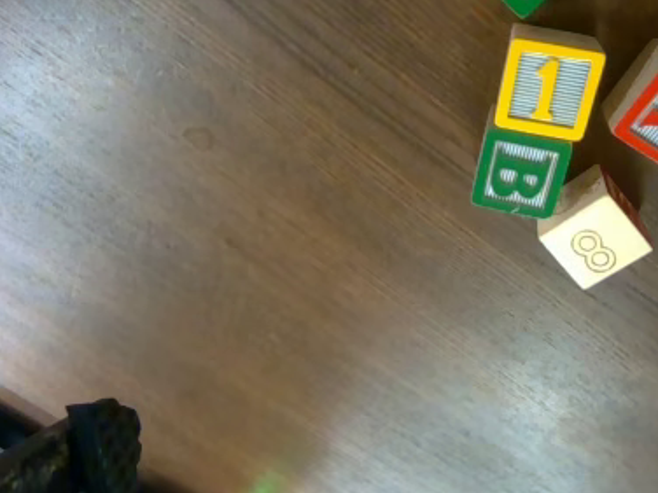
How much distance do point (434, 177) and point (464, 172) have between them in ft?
0.042

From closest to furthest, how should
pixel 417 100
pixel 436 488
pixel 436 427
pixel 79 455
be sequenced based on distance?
1. pixel 79 455
2. pixel 417 100
3. pixel 436 427
4. pixel 436 488

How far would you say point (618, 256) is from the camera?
19.4 cm

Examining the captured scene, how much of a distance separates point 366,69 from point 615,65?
3.67 inches

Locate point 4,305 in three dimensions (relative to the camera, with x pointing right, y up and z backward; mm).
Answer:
(-183, -33, -357)

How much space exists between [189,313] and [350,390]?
0.095m

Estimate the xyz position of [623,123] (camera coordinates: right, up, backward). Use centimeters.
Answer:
(9.5, 4.0, -17.1)

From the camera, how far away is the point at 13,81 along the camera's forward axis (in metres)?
0.275

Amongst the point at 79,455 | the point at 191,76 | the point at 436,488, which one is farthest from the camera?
the point at 436,488

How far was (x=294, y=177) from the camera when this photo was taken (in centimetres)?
25.5

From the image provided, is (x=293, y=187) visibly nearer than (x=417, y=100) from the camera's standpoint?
No

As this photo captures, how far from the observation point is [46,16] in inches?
9.97

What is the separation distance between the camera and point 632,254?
0.630ft

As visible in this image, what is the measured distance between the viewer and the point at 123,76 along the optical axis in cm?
25.6

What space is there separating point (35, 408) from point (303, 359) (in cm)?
20.2

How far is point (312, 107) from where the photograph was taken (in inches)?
9.29

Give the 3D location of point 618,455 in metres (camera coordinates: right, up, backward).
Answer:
(0.151, -0.110, -0.280)

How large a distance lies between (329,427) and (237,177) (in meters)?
0.156

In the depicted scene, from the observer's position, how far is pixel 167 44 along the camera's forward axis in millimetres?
242

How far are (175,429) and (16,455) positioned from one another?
0.310m

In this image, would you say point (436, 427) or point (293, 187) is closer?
point (293, 187)

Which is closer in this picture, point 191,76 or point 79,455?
point 79,455

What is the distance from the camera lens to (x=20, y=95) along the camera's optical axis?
278mm
